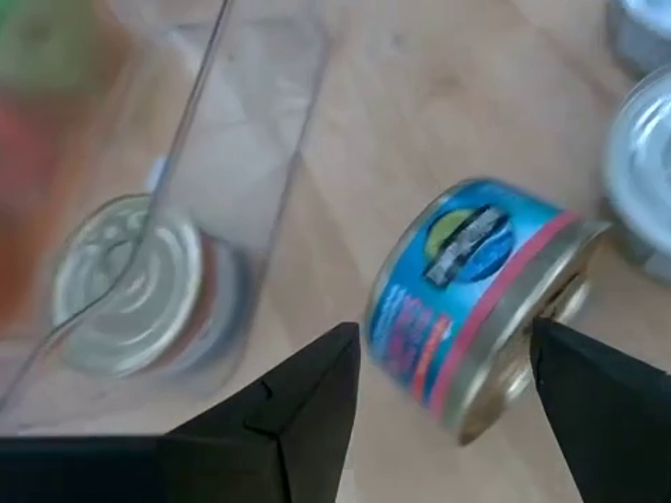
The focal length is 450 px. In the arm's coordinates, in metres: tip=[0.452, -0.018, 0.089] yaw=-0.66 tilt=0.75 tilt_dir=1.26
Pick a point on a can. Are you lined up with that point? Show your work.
Can: pixel (475, 308)
Going straight down, the gripper lands at: (450, 339)
Error right in the picture ≈ 0.007 m
Error up in the picture ≈ 0.008 m
Picture right, in the arm's axes = (cos(yaw), sin(yaw)) = (cos(-0.66), sin(-0.66)) = (0.790, -0.613)
Picture up, in the arm's axes = (-sin(yaw), cos(yaw)) = (0.613, 0.790)
Move = error right · picture right + error up · picture up = 0.007 · (0.790, -0.613) + 0.008 · (0.613, 0.790) = (0.010, 0.002) m
Goal = tip + move = (0.452, -0.018) + (0.010, 0.002) = (0.462, -0.016) m
Distance to move = √(0.010² + 0.002²) = 0.010 m
Lined up (within 0.02 m)? 0.010 < 0.02, so yes
